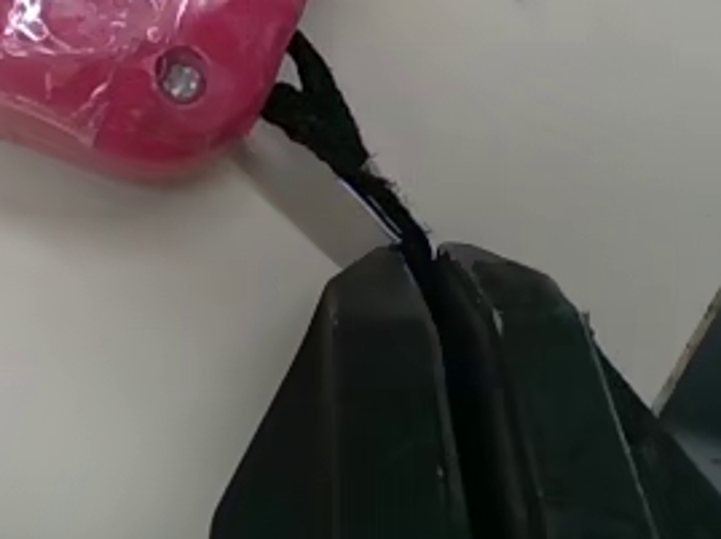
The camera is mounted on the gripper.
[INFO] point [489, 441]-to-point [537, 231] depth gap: 4.1 cm
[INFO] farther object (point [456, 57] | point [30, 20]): point [456, 57]
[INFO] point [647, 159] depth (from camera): 11.5 cm
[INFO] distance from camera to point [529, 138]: 11.2 cm
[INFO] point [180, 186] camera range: 10.1 cm
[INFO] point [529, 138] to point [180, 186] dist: 3.7 cm
